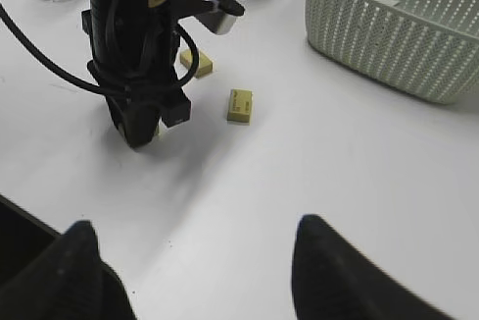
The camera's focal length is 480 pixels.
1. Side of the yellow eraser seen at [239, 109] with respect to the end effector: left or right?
Easy: right.
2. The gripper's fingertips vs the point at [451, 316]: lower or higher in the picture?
The gripper's fingertips are higher in the picture.
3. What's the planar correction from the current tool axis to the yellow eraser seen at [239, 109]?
Move the gripper 43 millimeters right and 74 millimeters down.
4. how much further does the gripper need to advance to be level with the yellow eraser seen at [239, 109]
Estimated 325 millimeters.
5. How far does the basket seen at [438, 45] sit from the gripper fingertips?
That's about 384 millimeters.
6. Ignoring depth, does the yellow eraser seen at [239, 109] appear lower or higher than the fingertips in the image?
The yellow eraser seen at [239, 109] is higher in the image.
